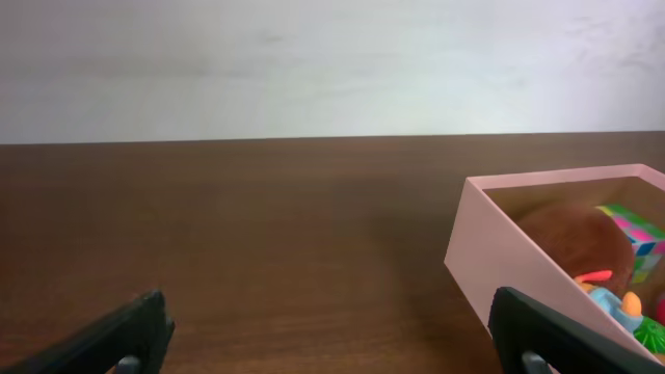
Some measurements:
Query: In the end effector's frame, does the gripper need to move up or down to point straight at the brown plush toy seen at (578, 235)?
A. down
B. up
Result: A
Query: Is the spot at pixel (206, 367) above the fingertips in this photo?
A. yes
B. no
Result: B
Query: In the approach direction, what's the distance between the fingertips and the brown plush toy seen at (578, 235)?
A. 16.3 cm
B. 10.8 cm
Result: A
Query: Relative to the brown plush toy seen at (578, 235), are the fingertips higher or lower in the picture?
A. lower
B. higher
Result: A
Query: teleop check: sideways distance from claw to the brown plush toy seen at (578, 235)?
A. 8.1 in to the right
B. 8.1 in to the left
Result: A
